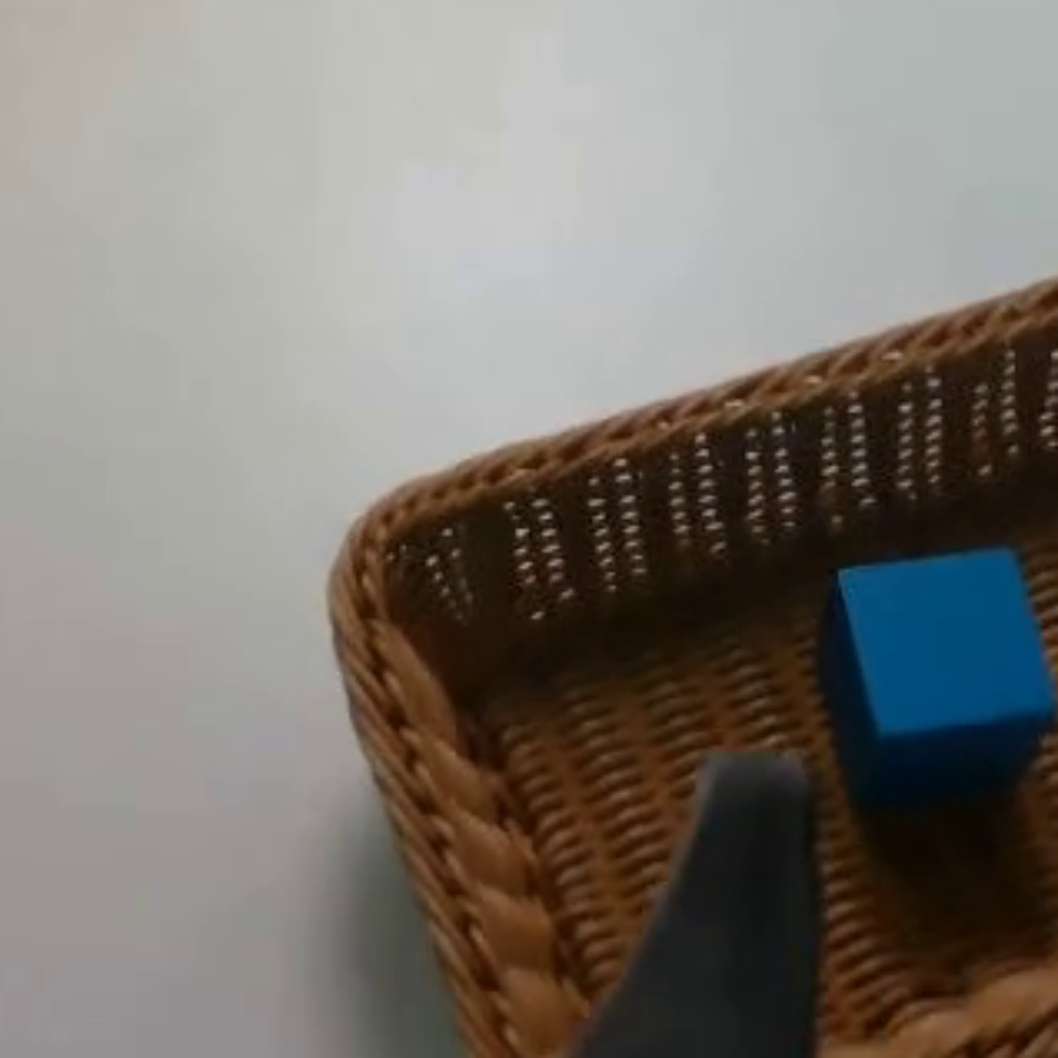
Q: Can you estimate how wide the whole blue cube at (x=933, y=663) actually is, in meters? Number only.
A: 0.059
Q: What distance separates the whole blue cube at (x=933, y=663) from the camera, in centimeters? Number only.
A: 52.2
